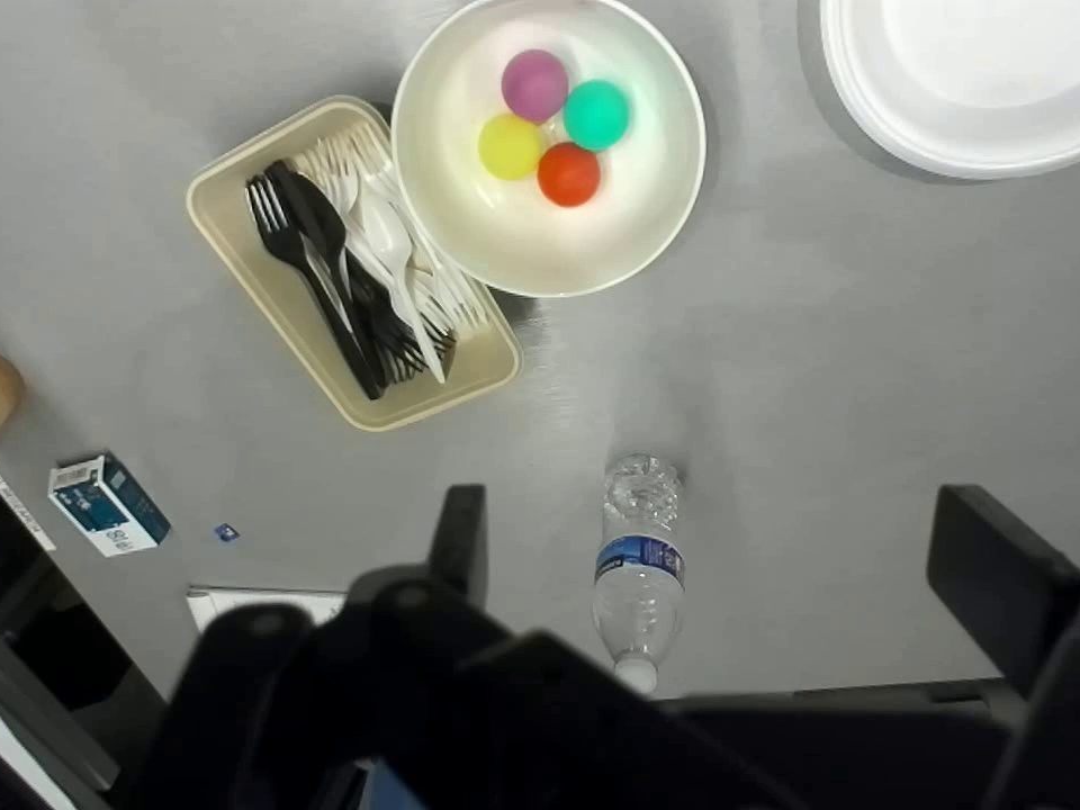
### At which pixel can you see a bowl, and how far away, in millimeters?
<599, 250>, 520 mm

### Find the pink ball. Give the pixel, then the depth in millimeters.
<533, 86>, 471 mm

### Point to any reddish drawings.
This photo doesn't show any reddish drawings.

